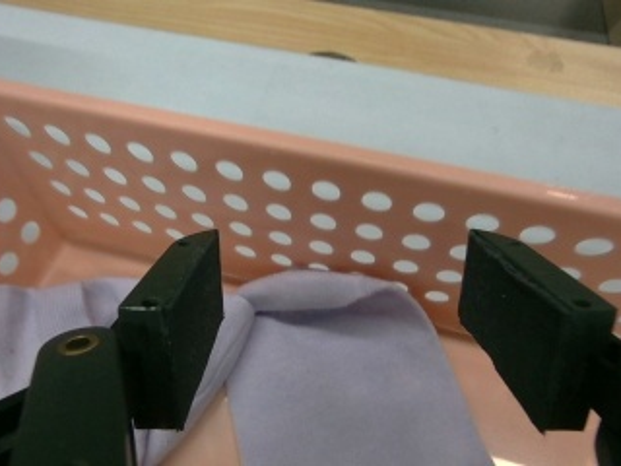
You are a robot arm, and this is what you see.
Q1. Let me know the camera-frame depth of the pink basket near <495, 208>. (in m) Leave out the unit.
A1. 0.113

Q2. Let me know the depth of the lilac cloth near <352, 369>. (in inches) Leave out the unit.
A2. 6.2

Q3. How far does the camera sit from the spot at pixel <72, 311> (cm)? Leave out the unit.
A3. 15.1

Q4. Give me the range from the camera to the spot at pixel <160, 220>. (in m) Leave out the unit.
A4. 0.162

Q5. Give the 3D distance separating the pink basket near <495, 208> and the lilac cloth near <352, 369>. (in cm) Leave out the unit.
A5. 8.0

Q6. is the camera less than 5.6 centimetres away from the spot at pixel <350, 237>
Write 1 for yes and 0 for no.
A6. 0

